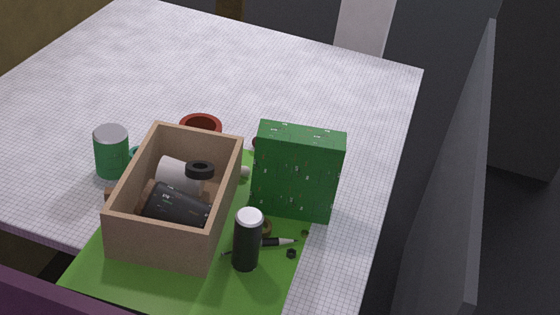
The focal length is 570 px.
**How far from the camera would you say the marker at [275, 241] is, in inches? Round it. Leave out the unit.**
46

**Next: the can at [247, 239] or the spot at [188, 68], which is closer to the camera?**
can at [247, 239]

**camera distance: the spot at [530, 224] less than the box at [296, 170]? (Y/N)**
N

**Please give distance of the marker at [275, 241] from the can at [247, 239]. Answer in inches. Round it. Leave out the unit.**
5

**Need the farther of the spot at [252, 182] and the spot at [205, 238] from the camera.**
spot at [252, 182]

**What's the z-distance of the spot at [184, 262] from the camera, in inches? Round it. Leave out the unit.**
42

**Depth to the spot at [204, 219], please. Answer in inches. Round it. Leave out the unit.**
43

